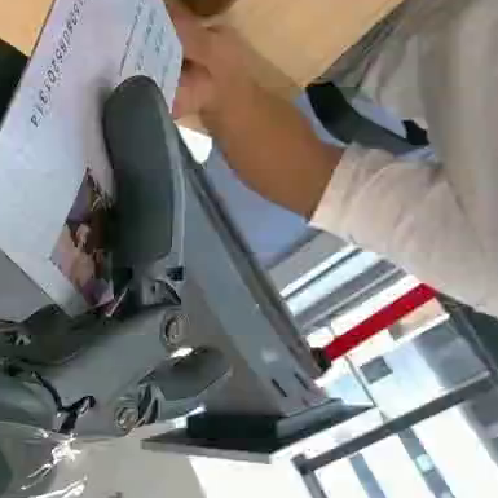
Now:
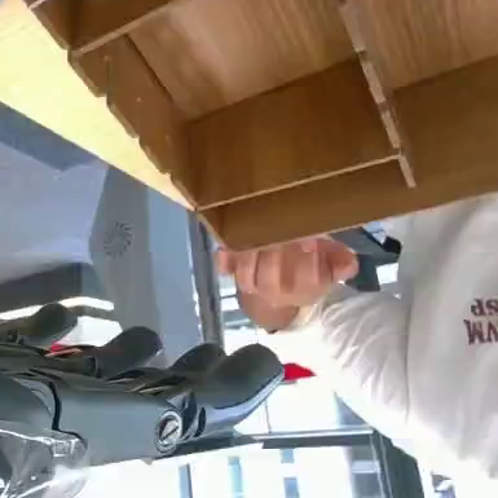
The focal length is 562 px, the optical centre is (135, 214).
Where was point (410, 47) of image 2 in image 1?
out of view
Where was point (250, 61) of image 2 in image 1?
out of view
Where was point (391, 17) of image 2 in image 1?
out of view
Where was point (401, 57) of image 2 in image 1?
out of view
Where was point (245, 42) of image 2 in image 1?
out of view
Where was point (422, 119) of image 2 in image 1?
out of view
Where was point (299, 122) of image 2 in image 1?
out of view
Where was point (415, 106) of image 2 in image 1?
out of view
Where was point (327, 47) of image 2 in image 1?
out of view
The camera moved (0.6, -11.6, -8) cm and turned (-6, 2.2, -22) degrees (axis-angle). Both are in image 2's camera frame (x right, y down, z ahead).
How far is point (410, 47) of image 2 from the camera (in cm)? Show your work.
In image 1: out of view, so can't triangulate
Estimated depth ≈ 26.2 cm
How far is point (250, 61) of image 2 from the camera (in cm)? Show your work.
In image 1: out of view, so can't triangulate
Estimated depth ≈ 28.4 cm
